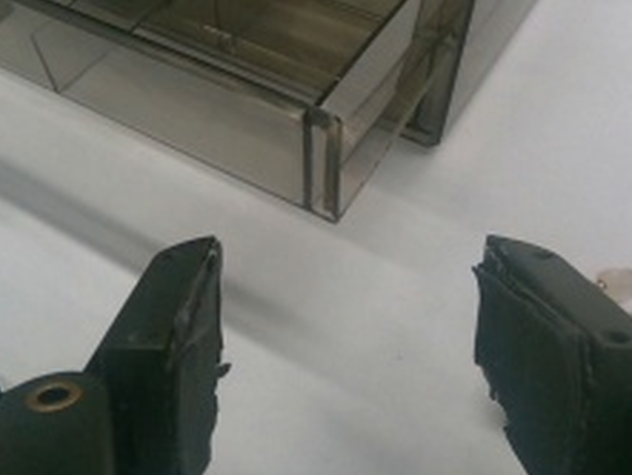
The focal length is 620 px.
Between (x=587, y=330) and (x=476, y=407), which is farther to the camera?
(x=476, y=407)

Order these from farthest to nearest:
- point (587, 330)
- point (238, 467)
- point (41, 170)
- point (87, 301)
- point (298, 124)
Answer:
point (41, 170) → point (87, 301) → point (238, 467) → point (298, 124) → point (587, 330)

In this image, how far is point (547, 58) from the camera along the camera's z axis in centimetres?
22.0

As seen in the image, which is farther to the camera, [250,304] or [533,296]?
[250,304]

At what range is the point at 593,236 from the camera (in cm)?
17.3

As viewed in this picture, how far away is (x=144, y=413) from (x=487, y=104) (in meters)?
0.17

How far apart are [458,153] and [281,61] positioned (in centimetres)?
6.3

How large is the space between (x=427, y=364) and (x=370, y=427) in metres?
0.02

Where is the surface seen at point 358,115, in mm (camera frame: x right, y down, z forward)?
(9, -25, 128)

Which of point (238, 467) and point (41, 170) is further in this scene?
point (41, 170)

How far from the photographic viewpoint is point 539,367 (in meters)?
0.08

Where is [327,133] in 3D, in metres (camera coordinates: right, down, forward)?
(0.002, -0.019, 0.111)

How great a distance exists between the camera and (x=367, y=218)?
0.17 m

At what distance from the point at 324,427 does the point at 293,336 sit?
0.02 metres

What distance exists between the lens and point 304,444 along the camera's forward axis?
0.14m

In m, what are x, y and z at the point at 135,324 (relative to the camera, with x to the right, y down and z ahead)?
(-0.021, 0.010, 0.073)

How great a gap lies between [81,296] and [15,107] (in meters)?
0.08

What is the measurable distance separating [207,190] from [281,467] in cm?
8.2

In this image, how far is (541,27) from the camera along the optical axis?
0.23 m

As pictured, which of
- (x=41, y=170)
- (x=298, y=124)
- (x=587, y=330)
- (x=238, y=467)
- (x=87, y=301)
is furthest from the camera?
(x=41, y=170)

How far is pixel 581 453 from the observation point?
0.237 feet

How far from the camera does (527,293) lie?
85 millimetres

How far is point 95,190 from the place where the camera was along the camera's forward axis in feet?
0.59
